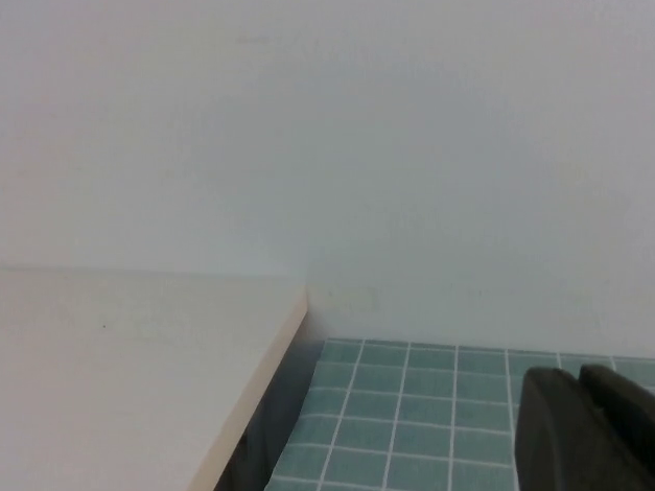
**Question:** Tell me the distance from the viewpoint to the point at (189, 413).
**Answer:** about 18.6 inches

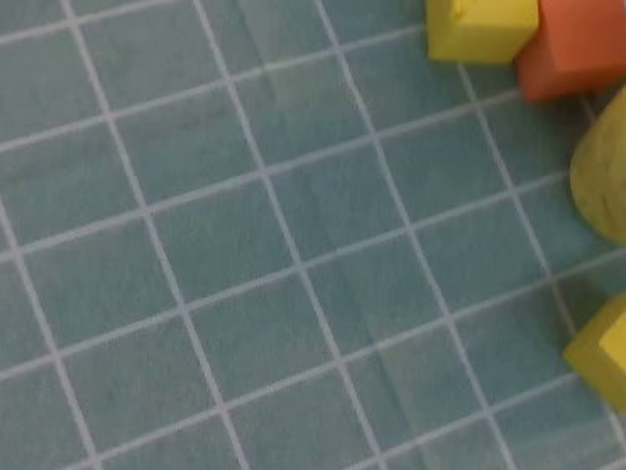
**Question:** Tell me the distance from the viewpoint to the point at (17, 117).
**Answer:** about 15.8 inches

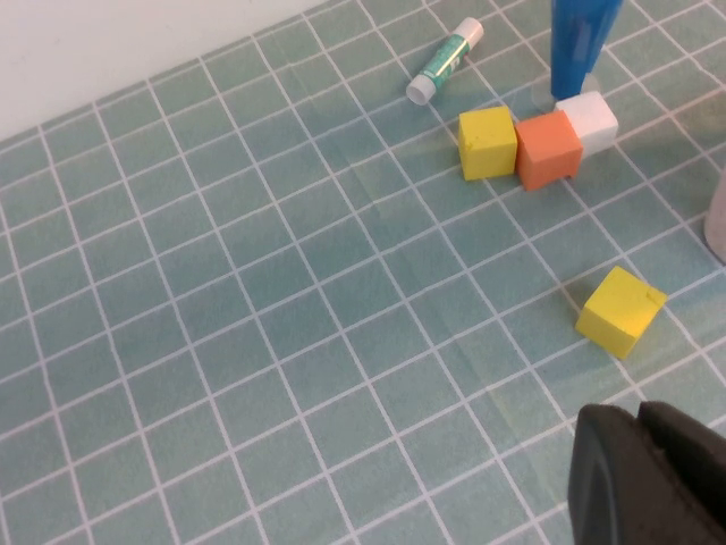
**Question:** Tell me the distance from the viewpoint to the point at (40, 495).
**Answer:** about 17.1 inches

